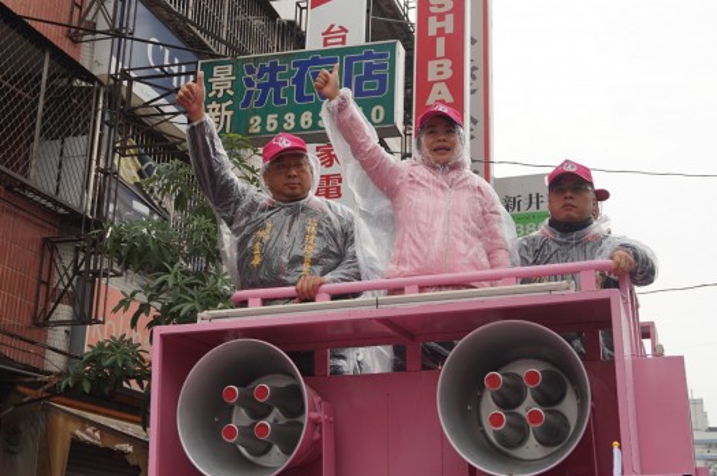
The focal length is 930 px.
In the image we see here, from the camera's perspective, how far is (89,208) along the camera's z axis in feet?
36.4

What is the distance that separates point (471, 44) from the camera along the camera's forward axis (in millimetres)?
11826

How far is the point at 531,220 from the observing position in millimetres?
13611

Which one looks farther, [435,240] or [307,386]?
[435,240]

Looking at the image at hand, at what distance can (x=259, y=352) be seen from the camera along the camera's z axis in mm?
3800

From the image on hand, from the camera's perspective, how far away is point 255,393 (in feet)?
12.4

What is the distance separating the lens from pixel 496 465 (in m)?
3.38

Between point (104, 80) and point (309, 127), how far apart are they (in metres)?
3.22

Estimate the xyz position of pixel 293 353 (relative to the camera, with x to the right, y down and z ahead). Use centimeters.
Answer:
(-29, 52, 415)

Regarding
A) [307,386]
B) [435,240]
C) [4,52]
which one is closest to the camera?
[307,386]

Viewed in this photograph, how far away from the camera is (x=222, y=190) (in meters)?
4.96

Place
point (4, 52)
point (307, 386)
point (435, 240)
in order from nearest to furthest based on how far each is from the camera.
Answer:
point (307, 386), point (435, 240), point (4, 52)

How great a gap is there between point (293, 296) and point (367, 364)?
54 cm

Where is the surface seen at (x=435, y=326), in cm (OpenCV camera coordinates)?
(31, 35, 367)

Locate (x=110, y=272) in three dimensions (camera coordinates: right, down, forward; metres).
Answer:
(-2.85, 0.40, 10.70)

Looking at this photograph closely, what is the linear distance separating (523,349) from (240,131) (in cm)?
705

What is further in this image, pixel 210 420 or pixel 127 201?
pixel 127 201

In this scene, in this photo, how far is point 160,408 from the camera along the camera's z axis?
3795 millimetres

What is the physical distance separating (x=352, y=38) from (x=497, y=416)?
8.38m

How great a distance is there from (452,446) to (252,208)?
6.20 feet

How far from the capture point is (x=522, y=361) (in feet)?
11.7

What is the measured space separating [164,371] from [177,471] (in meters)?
0.42
